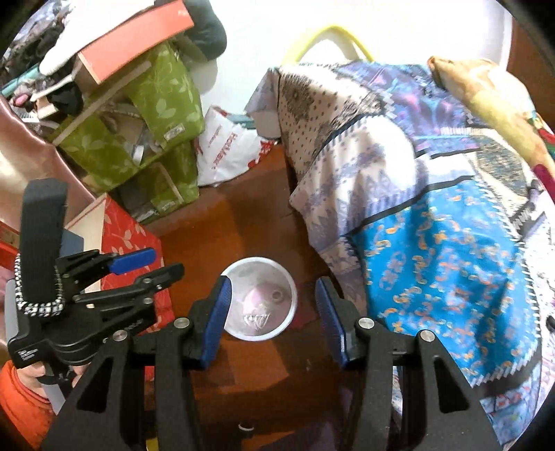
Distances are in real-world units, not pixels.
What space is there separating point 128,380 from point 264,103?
1.678 feet

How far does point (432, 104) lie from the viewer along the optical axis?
0.208 meters

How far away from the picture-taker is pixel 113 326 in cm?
8.9

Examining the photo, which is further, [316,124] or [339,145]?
[316,124]

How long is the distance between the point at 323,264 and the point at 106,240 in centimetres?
63.1

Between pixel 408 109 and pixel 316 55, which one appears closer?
pixel 408 109

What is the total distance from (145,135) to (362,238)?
0.597m

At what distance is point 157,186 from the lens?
2.317ft

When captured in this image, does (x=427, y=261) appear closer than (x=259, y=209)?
Yes

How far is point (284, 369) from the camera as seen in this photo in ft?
1.670

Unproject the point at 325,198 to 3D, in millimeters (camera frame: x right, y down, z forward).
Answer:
(72, -41, 275)

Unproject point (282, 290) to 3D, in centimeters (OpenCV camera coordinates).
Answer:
(3.3, 16.9, 58.1)

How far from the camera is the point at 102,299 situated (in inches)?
4.19

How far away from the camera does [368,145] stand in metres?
0.209

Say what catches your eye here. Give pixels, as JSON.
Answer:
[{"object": "cable", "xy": [256, 320]}]

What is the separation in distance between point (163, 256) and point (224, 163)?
43.7 centimetres

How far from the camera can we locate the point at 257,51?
2.295 feet

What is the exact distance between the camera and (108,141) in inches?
16.37
